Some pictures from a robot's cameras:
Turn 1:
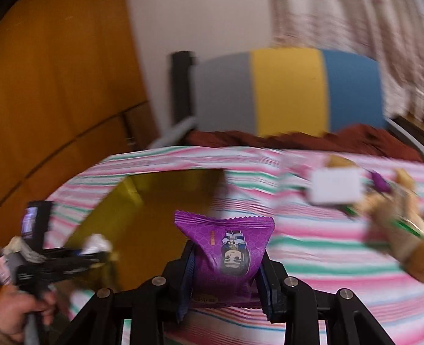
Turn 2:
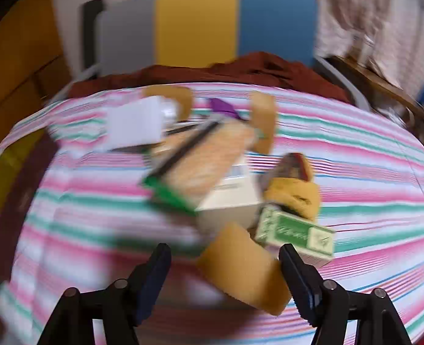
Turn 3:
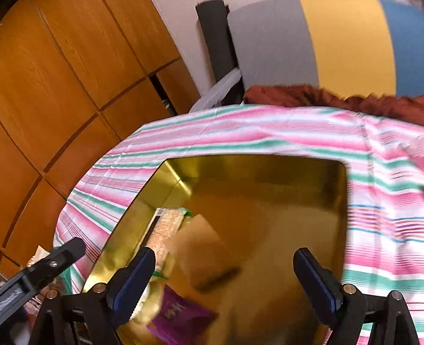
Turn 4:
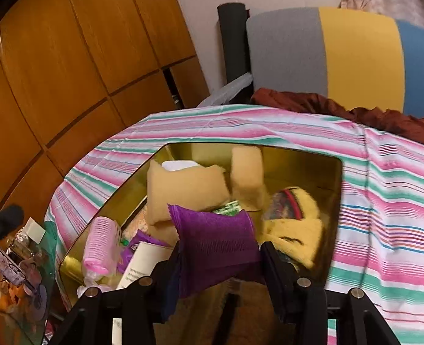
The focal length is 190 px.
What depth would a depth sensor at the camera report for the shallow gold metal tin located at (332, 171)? 17.5 centimeters
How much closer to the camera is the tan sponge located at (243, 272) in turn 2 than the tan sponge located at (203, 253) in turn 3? 8.5 centimeters
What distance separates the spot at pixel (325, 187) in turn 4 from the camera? 19.3 centimeters
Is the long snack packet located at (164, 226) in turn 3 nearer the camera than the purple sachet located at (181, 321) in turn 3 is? no
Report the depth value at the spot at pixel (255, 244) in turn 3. 19.4 centimeters
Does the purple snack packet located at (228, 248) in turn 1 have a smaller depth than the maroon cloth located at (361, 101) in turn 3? yes
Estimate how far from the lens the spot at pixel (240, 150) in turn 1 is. 52.4 centimeters
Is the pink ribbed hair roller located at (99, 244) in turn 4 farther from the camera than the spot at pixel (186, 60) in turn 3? no
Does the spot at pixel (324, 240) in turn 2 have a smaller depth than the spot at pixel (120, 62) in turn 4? yes
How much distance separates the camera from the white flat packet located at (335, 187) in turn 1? 26.1 centimeters
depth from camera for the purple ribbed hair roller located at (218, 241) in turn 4 9.7 centimeters
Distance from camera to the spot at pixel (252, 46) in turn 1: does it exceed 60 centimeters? yes
